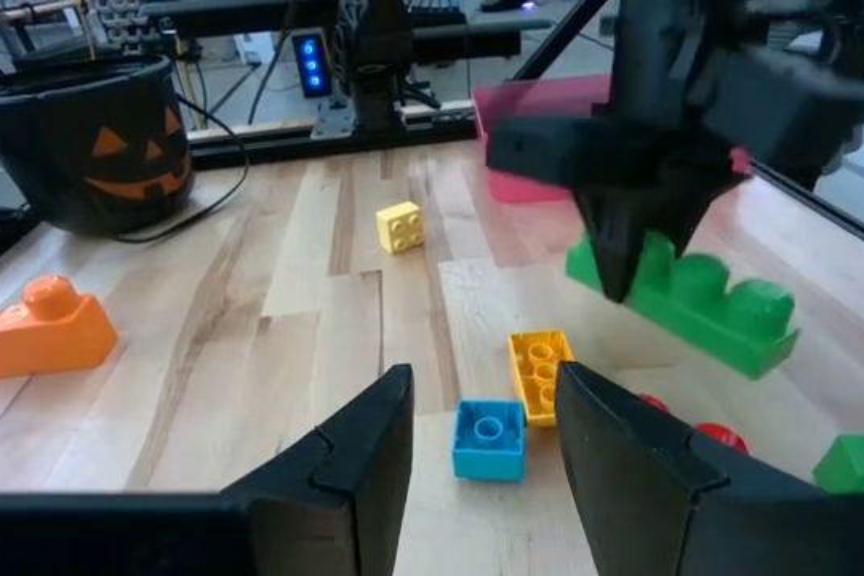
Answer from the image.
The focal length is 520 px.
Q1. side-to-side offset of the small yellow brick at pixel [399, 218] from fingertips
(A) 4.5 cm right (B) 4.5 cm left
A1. B

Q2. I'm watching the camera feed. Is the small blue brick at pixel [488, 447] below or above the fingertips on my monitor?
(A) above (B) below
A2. B

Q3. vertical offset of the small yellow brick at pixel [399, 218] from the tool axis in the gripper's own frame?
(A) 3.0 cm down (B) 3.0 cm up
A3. A

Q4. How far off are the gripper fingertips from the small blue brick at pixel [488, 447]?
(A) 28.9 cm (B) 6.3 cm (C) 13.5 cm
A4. C

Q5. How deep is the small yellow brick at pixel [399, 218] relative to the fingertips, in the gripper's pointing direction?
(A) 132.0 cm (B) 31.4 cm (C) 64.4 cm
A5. B

